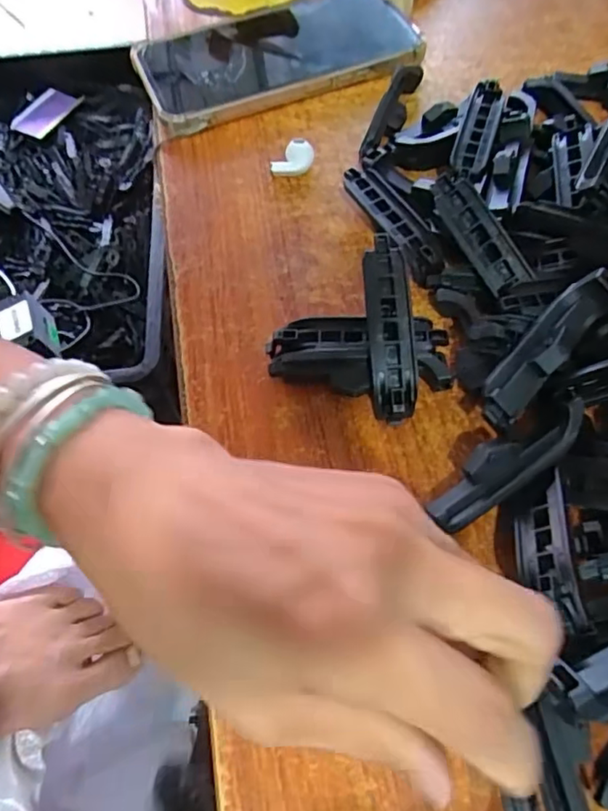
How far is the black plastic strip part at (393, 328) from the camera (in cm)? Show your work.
Edges: (384, 235), (395, 423)
Real size ~ 7.8 cm
Apparent size = sqrt((395 - 384)**2 + (423 - 235)**2) = 188 px
Focal length ~ 580 px
Depth = focal length * real size / apparent size = 580 * 7.8 / 188 = 24.1 cm
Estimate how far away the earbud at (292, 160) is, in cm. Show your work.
Edges: (271, 162), (313, 162)
Real size ~ 2.3 cm
Apparent size = 313 - 271 = 42 px
Depth = focal length * real size / apparent size = 580 * 2.3 / 42 = 31.8 cm
